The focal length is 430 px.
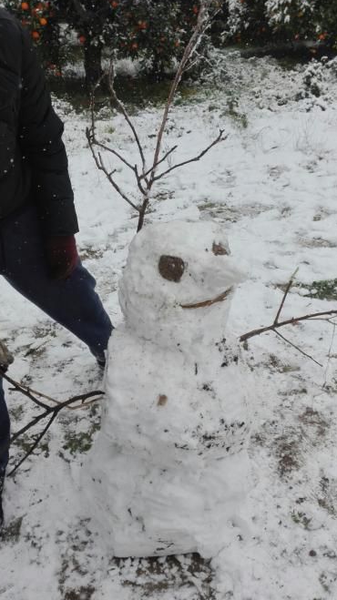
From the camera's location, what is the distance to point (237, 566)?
62.5 inches

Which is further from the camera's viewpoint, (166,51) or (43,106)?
(166,51)

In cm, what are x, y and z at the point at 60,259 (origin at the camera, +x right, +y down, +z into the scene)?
(-45, -17, 179)

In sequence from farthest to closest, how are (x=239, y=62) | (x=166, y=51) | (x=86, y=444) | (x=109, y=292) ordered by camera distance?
1. (x=239, y=62)
2. (x=166, y=51)
3. (x=109, y=292)
4. (x=86, y=444)

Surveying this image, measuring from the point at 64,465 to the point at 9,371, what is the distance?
77 centimetres

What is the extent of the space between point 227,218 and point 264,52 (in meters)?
5.83

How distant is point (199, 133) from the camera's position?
5701mm

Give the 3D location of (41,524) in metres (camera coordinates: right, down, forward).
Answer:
(-0.52, 0.93, 1.76)

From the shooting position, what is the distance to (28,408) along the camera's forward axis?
2268mm

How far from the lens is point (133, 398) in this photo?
1.24m

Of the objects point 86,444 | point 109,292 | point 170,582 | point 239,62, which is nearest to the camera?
point 170,582

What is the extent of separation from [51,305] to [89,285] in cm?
21

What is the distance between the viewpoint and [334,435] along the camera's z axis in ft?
6.78

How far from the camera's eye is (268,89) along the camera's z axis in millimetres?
6773

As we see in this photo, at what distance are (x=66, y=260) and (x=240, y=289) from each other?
156 centimetres

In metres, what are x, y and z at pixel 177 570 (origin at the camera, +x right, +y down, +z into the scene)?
(0.03, 1.03, 1.61)

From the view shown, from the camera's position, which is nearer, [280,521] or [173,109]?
[280,521]

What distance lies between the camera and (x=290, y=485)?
1.86m

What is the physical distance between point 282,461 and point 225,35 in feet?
28.6

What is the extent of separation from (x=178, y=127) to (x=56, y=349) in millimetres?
4306

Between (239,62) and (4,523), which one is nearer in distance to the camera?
(4,523)

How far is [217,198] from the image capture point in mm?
4287

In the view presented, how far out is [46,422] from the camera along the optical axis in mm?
2188
